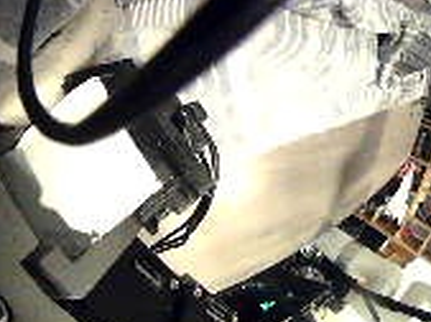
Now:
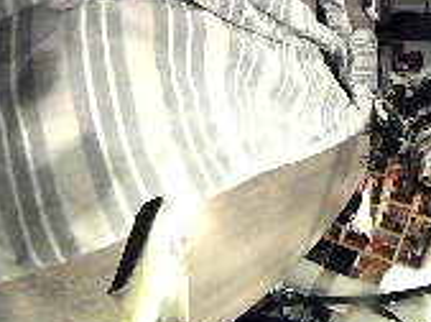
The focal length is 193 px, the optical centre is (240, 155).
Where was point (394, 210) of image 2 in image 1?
[430, 202]
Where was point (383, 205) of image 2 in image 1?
[421, 195]
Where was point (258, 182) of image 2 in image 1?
[311, 154]
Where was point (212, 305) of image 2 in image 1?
[260, 247]
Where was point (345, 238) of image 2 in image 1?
[377, 220]
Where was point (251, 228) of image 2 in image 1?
[300, 189]
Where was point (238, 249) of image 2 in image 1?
[287, 204]
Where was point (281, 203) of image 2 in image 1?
[326, 173]
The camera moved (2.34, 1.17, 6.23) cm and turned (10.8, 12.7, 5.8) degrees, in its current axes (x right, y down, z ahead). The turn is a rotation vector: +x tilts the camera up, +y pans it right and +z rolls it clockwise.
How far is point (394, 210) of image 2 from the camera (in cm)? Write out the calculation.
Same point in image 1: (430, 202)
Lens distortion: too large to triangulate
Estimated depth ~ 187.6 cm
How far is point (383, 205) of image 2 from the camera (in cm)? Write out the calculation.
Same point in image 1: (421, 195)
Lens distortion: too large to triangulate
Estimated depth ~ 188.7 cm
